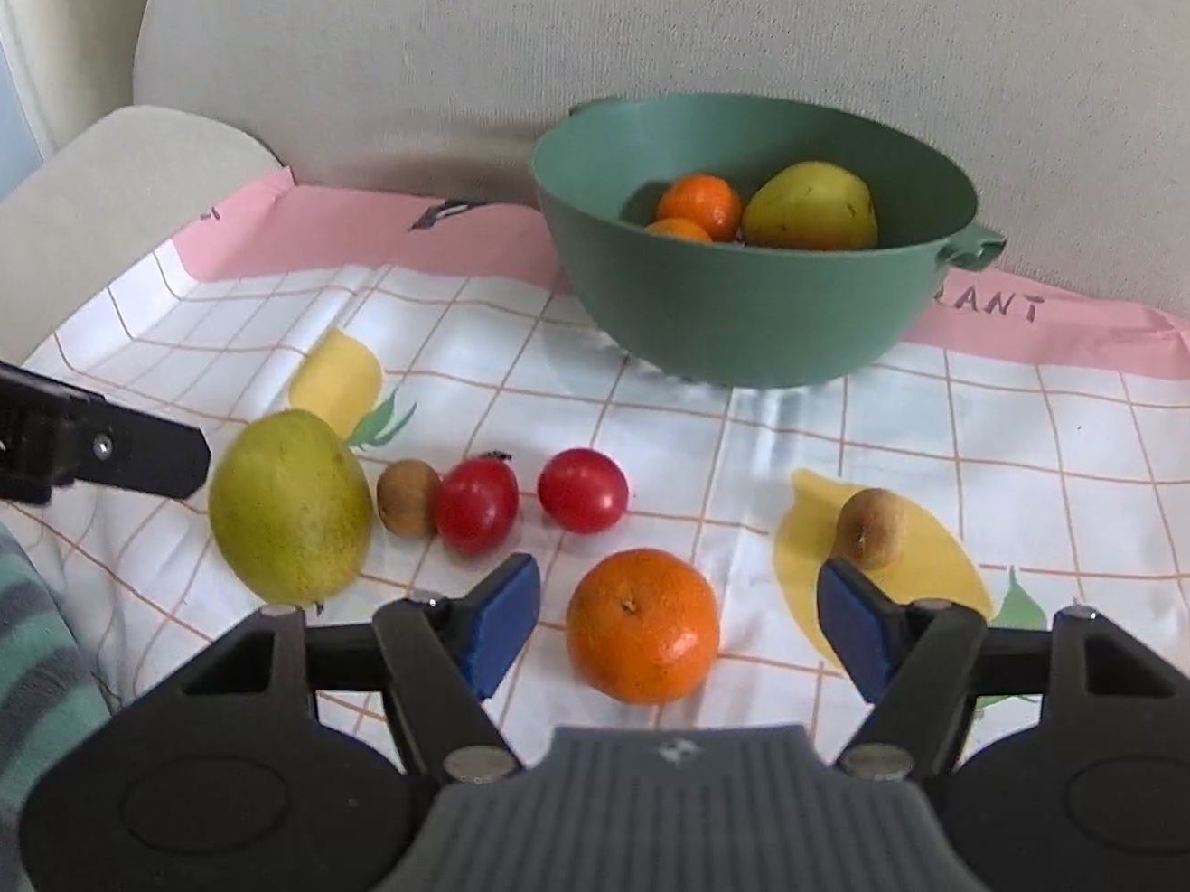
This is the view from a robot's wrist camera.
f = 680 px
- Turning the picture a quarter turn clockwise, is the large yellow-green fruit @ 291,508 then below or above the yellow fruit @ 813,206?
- Above.
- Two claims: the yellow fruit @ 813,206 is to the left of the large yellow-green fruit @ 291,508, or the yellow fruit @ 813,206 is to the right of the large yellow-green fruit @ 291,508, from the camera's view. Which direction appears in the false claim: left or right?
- Left.
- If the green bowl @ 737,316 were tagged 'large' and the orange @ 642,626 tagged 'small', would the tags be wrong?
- No.
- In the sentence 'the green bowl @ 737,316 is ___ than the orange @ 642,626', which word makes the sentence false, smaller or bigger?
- Smaller.
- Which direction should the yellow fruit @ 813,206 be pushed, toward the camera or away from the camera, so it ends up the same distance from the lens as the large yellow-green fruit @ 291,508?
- Toward the camera.
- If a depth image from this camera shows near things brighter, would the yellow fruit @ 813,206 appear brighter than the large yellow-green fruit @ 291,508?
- No.
